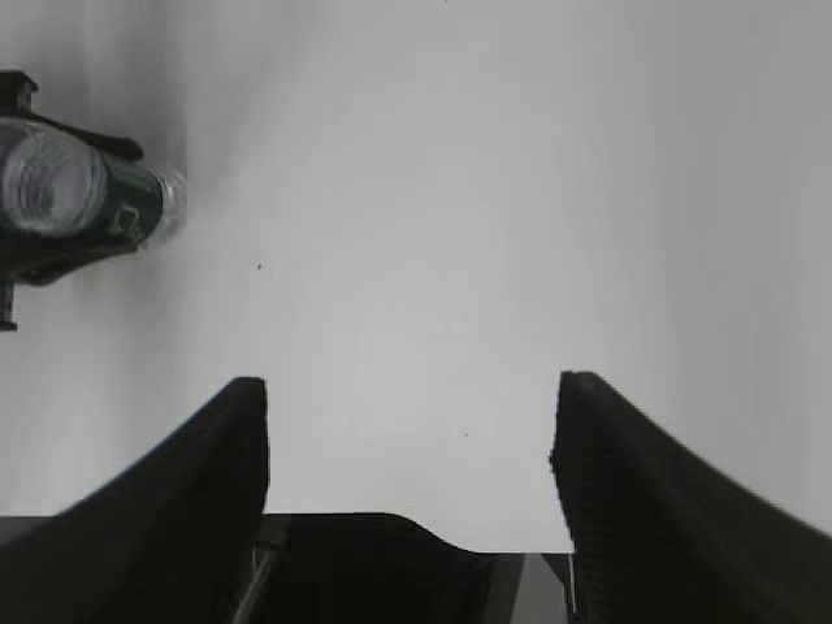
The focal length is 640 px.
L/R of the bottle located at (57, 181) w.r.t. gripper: left
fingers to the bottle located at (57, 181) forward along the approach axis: 222 mm
